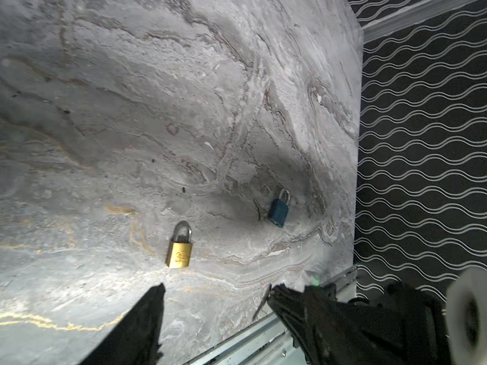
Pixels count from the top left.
How far forward is the blue padlock @ <278, 208>, measured from the fingertips along where the gripper points? (in inches) Tell me briefly.
The blue padlock @ <278, 208>: 8.9 in.

Give the along-axis distance from the fingertip plane to the brass padlock @ <179, 249>. (in inches) Answer in a sentence.
That'd be 4.2 in.

Where's the brass padlock @ <179, 249> relative to the claw, left or right? Tell me briefly.
left

How far across, left or right, is the blue padlock @ <278, 208> from the jaws? (in inches) Tell me briefly.
From here, 3.0 in right.

